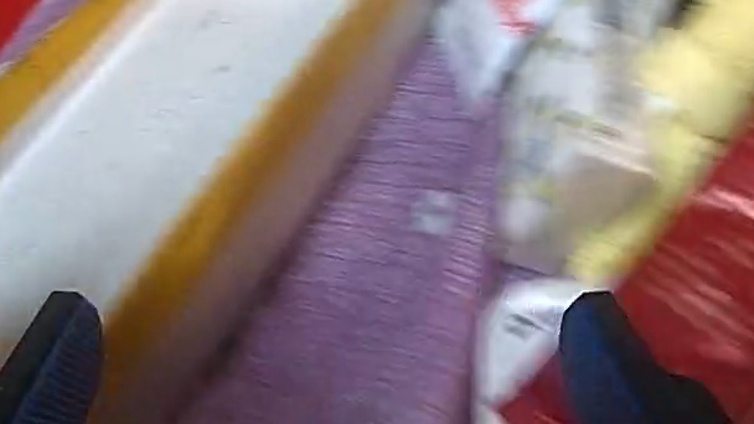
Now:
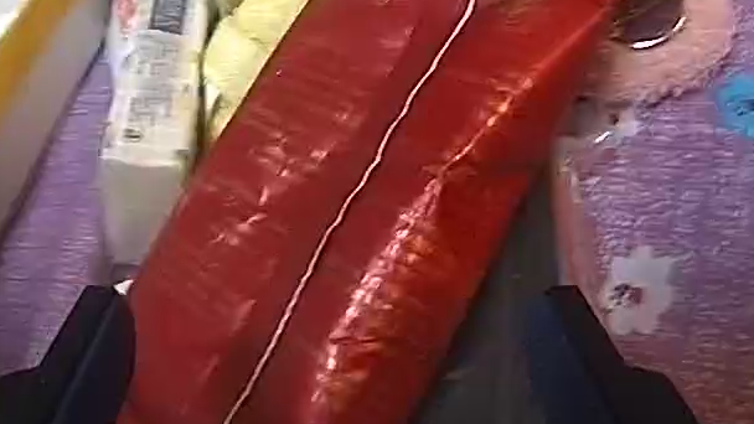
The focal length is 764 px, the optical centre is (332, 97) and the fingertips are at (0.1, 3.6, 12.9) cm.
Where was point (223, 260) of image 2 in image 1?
[731, 276]
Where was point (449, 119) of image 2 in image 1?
out of view
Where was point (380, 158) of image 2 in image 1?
out of view
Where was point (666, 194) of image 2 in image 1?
out of view
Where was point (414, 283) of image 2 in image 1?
out of view
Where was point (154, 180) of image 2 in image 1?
[617, 182]
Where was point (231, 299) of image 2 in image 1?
[740, 314]
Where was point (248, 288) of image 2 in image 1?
out of view
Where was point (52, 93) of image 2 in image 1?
[386, 63]
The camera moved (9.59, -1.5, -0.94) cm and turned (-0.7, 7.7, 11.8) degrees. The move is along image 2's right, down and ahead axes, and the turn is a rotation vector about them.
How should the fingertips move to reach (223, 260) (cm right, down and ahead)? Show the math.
Same point in image 1: (731, 276)
Lens distortion: too large to triangulate
Depth by eye ≈ 16.4 cm
Right of the camera = (x - centre x) * depth / focal length = (223 - 332) * 16.4 / 764 = -2.3 cm
Down from the camera = (y - centre y) * depth / focal length = (260 - 97) * 16.4 / 764 = 3.5 cm
Offset = (right, down, depth) - fingertips = (-2.3, 3.5, 16.4) - (0.1, 3.6, 12.9) = (-2.4, -0.1, 3.5) cm
Is that point where the fingertips would close? no
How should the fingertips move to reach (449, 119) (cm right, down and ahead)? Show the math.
Same point in image 1: out of view, so can't triangulate
Depth by eye ≈ 15.1 cm
Right of the camera = (x - centre x) * depth / focal length = (449 - 332) * 15.1 / 764 = 2.3 cm
Down from the camera = (y - centre y) * depth / focal length = (119 - 97) * 15.1 / 764 = 0.4 cm
Offset = (right, down, depth) - fingertips = (2.3, 0.4, 15.1) - (0.1, 3.6, 12.9) = (2.2, -3.2, 2.2) cm
Is that point where the fingertips would close? no
